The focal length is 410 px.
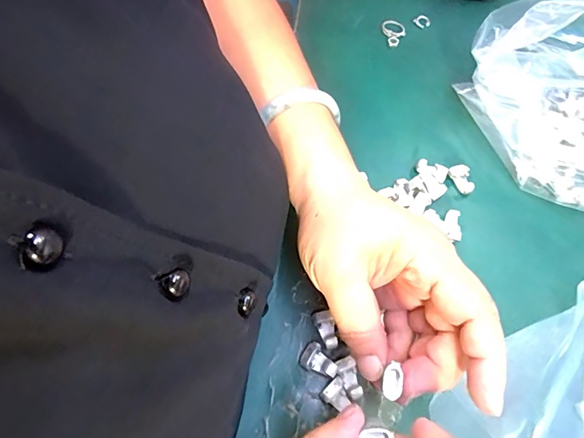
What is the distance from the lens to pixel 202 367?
15.9 cm

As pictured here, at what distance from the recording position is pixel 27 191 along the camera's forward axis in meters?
0.107

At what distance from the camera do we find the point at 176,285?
0.147 m

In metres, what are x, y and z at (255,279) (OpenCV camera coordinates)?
(-0.016, 0.027, 0.190)

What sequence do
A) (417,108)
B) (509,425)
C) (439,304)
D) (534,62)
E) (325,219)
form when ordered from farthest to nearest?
(417,108)
(534,62)
(509,425)
(325,219)
(439,304)

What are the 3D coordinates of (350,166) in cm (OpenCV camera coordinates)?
(3.5, -3.2, 24.1)

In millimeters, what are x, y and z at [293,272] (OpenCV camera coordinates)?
(1, 36, 290)

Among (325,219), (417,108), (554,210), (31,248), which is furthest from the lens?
(417,108)

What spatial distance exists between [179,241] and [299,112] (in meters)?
0.130

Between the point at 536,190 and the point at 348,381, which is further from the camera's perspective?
the point at 536,190

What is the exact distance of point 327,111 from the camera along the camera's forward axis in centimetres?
26.1

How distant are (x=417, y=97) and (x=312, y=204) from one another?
0.198m

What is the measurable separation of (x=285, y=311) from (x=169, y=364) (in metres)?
0.141

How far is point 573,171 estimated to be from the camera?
1.056 feet

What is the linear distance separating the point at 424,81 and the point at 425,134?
0.060 meters

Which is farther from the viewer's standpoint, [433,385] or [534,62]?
[534,62]

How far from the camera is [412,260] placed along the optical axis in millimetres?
194

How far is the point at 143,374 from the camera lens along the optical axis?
139 millimetres

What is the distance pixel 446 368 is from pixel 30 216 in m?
0.178

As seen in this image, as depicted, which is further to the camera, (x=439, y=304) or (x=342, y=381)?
(x=342, y=381)

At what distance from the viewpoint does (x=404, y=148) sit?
33.5cm

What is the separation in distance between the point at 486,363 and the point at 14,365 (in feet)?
0.546

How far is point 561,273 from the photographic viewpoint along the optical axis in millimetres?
295
